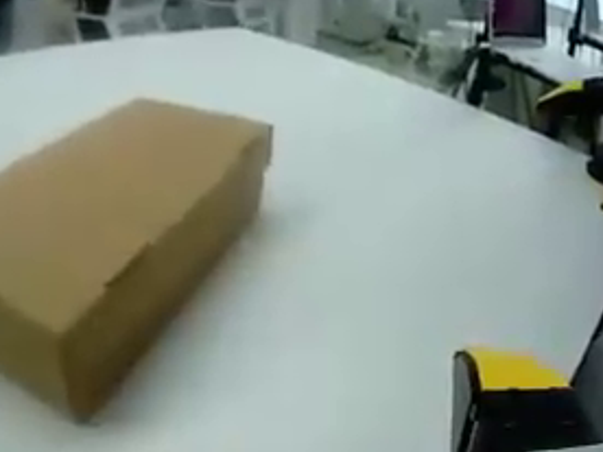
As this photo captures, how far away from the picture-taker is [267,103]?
2.435 feet

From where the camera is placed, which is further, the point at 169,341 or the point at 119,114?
the point at 119,114

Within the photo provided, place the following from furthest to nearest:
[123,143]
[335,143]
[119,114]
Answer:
[335,143], [119,114], [123,143]

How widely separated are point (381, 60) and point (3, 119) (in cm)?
432.3

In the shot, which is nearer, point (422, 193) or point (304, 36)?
point (422, 193)

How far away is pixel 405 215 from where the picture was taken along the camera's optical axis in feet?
1.640

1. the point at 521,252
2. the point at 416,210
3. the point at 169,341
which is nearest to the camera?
the point at 169,341

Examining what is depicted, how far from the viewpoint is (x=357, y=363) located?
0.322 meters

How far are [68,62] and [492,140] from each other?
0.857 meters

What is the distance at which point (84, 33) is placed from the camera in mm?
2384

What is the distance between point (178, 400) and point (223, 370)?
0.040 metres

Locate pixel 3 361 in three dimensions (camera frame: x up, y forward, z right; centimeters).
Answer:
(-9.3, 23.7, -17.9)

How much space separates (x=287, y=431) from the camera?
0.879 feet

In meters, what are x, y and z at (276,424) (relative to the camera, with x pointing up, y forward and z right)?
(-0.125, 0.271, -0.011)

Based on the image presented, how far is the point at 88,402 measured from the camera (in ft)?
0.784

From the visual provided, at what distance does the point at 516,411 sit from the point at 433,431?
22.1cm

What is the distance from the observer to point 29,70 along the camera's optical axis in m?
0.788

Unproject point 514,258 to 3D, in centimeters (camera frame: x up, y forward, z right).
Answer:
(-4.1, 45.3, 22.7)

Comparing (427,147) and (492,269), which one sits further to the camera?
(427,147)

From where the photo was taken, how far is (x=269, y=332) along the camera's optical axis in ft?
1.102

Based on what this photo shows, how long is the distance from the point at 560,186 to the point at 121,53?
3.046 ft

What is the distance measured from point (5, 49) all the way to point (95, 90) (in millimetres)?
2379

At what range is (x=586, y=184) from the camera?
63.5 centimetres
